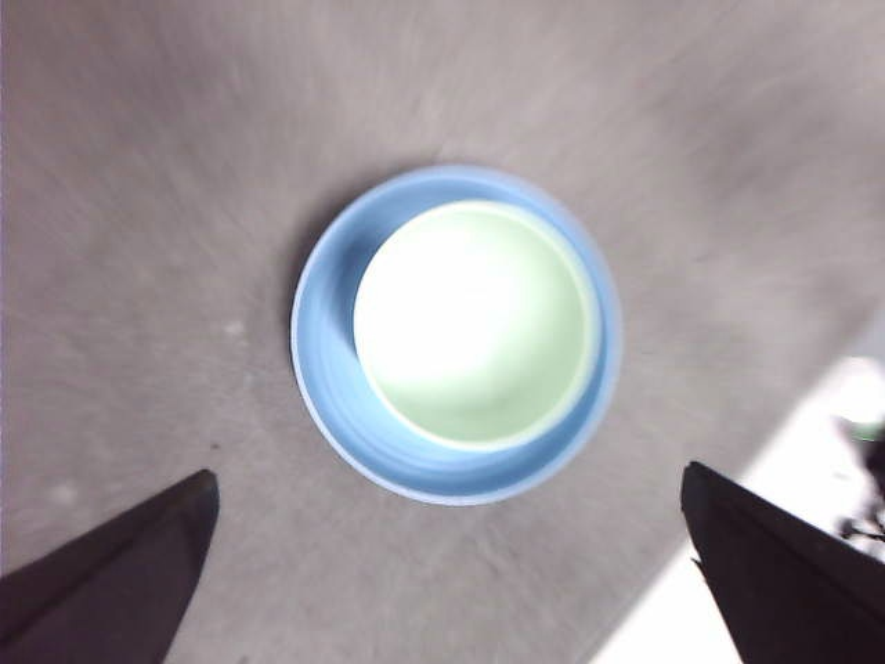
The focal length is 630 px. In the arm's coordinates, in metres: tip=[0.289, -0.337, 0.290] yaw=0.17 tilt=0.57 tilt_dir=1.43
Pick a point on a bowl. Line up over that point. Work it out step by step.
Bowl: pixel (477, 320)
Going straight down, the gripper lands at: (373, 459)
Gap right in the image ≈ 0.065 m
Gap up in the image ≈ 0.086 m
Image right, in the arm's axes = (cos(yaw), sin(yaw)) = (cos(0.17), sin(0.17)) = (0.986, 0.169)
Image up, in the arm's axes = (-sin(yaw), cos(yaw)) = (-0.169, 0.986)
Move = gap right × image right + gap up × image up = 0.065 × (0.986, 0.169) + 0.086 × (-0.169, 0.986) = (0.050, 0.096) m
Goal = tip + move = (0.289, -0.337) + (0.050, 0.096) = (0.339, -0.241) m
Distance to move = √(0.050² + 0.096²) = 0.108 m
Lined up to begin with (within 0.02 m)? 0.108 ≥ 0.02, so no
